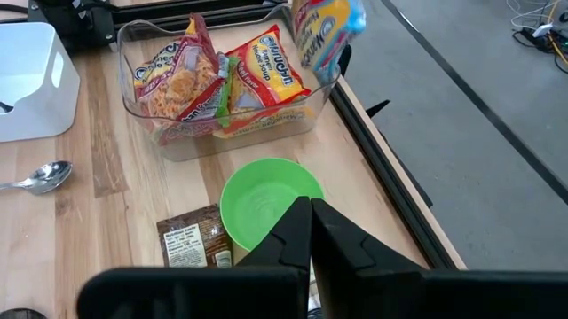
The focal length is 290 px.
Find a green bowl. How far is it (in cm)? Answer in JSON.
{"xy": [264, 186], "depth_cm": 37.9}
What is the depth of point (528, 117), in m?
1.78
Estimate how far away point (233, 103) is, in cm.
36.4
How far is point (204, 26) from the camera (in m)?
0.34
